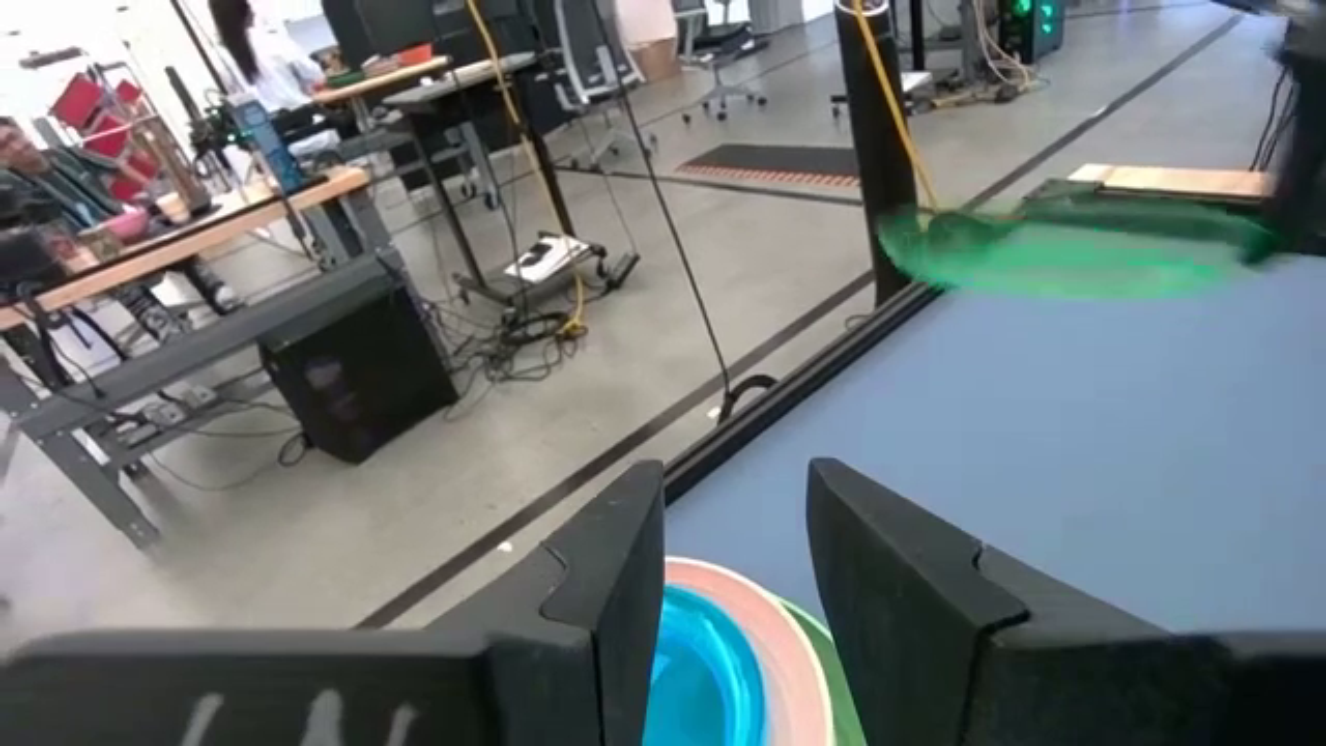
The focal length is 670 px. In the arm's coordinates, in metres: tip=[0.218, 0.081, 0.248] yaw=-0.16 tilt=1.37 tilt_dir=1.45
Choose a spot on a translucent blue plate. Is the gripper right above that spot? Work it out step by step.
Translucent blue plate: pixel (695, 664)
Spot straight below the gripper: below the image
Offset right in the image ~ -0.041 m
Offset up in the image ~ 0.120 m
Image right, in the arm's axes = (cos(yaw), sin(yaw)) = (cos(-0.16), sin(-0.16)) = (0.987, -0.159)
Image up, in the arm's axes = (-sin(yaw), cos(yaw)) = (0.159, 0.987)
Move = offset right * image right + offset up * image up = -0.041 * (0.987, -0.159) + 0.120 * (0.159, 0.987) = (-0.021, 0.125) m
Goal = tip + move = (0.218, 0.081) + (-0.021, 0.125) = (0.197, 0.206) m
Distance to move = sqrt((-0.021)**2 + 0.125**2) = 0.127 m
Lined up (within 0.02 m)? 0.127 >= 0.02, so no
